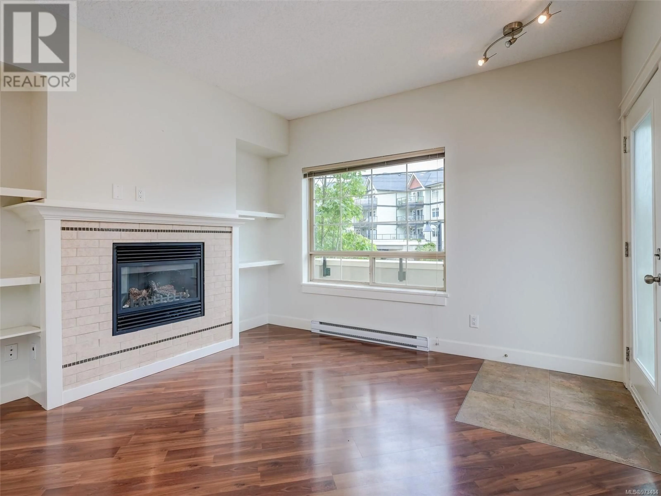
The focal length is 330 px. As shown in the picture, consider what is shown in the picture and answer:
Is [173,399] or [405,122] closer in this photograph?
[173,399]

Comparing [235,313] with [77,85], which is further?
[235,313]

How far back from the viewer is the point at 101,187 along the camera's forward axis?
258 cm

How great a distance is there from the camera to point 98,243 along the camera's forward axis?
2.53 m

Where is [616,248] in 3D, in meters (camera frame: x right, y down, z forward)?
(2.30, 0.01, 2.66)

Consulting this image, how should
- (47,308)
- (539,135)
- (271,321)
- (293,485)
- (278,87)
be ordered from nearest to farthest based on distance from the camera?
(293,485) → (47,308) → (539,135) → (278,87) → (271,321)

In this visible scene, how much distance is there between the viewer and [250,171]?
430 centimetres

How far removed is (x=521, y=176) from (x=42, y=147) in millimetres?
3813

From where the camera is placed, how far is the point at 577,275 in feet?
9.22

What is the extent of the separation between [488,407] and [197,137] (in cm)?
340

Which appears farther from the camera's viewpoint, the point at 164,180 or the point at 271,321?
the point at 271,321

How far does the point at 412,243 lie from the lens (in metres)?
3.67

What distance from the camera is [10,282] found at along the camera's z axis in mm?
2150

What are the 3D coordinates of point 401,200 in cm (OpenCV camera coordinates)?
(80, -53, 373)

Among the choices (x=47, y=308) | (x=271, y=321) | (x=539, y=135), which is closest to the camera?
(x=47, y=308)

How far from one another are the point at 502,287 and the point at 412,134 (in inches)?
70.9

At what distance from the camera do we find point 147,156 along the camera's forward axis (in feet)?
9.47

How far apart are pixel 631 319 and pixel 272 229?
3.76m

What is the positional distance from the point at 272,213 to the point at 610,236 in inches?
140

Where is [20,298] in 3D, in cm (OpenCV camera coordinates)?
(-228, 37, 244)

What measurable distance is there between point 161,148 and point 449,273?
2980 mm

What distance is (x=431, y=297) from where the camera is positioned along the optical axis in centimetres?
343

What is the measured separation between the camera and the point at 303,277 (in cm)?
430
